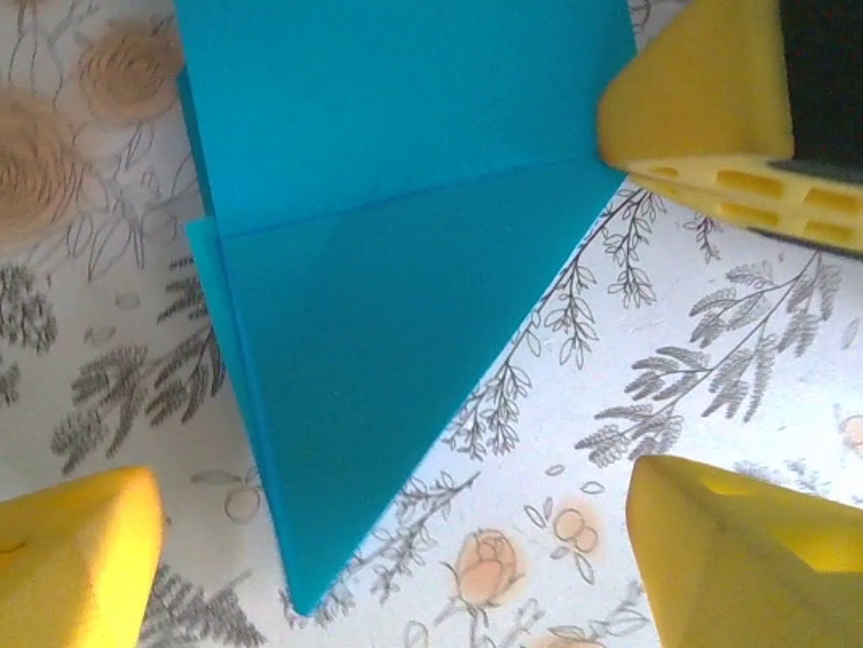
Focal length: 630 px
Q1. How much must you move, and which ways, to put your fingers on the teal paper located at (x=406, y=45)? Reply in plain English.
A1. Head 0.1 inches to the right, 2.2 inches up and 2.3 inches forward.

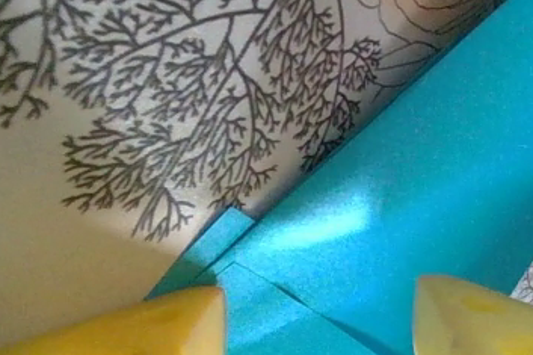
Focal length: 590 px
Q2. How much must you move, and which ways, to put your fingers on the teal paper sheet located at (x=456, y=185)? Reply in plain English.
A2. Head 1.0 inches to the right, 0.4 inches up and 0.7 inches forward.

